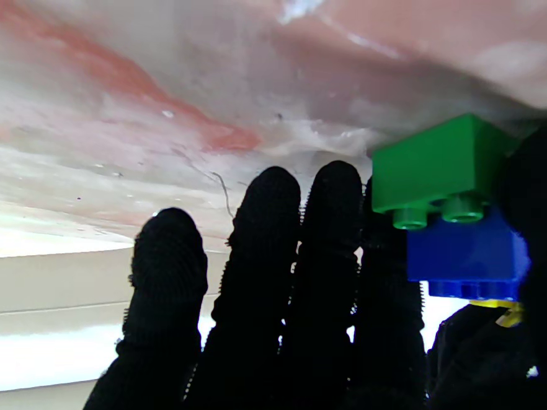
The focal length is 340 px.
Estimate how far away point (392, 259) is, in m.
0.109
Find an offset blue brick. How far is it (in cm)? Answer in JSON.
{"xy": [468, 256], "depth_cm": 9.3}
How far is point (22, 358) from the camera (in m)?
0.340
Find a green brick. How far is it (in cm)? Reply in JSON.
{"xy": [435, 169], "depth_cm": 8.5}
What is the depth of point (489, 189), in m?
0.080
